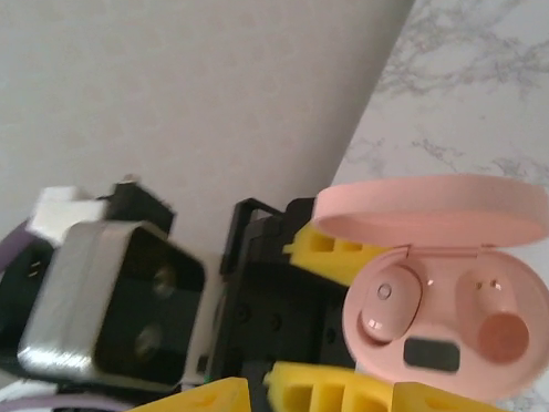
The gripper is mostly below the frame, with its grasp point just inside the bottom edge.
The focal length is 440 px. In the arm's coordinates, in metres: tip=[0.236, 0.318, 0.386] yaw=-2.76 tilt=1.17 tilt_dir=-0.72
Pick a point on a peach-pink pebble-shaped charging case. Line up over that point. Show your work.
Peach-pink pebble-shaped charging case: pixel (445, 312)
Going straight down, the gripper lands: right of the image
Error right in the image ≈ 0.013 m, ignoring height (the point only appears left of the landing spot because of the viewpoint)
Error up in the image ≈ 0.024 m
Image right, in the arm's axes = (cos(yaw), sin(yaw)) = (cos(-2.76), sin(-2.76)) = (-0.928, -0.372)
Image up, in the arm's axes = (-sin(yaw), cos(yaw)) = (0.372, -0.928)
Move = error right · image right + error up · image up = 0.013 · (-0.928, -0.372) + 0.024 · (0.372, -0.928) = (-0.003, -0.027) m
New position = tip + move = (0.236, 0.318) + (-0.003, -0.027) = (0.233, 0.291) m
Length of the move = √((-0.003)² + (-0.027)²) = 0.027 m
Lined up before moving (within 0.02 m)? 0.027 ≥ 0.02, so no
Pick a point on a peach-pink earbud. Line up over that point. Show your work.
Peach-pink earbud: pixel (393, 295)
Going straight down, the gripper lands: right of the image
Error right in the image ≈ 0.001 m
Error up in the image ≈ 0.031 m
Image right, in the arm's axes = (cos(yaw), sin(yaw)) = (cos(-2.76), sin(-2.76)) = (-0.928, -0.372)
Image up, in the arm's axes = (-sin(yaw), cos(yaw)) = (0.372, -0.928)
Move = error right · image right + error up · image up = 0.001 · (-0.928, -0.372) + 0.031 · (0.372, -0.928) = (0.011, -0.029) m
New position = tip + move = (0.236, 0.318) + (0.011, -0.029) = (0.247, 0.289) m
Length of the move = √(0.011² + (-0.029)²) = 0.031 m
Lined up before moving (within 0.02 m)? 0.031 ≥ 0.02, so no
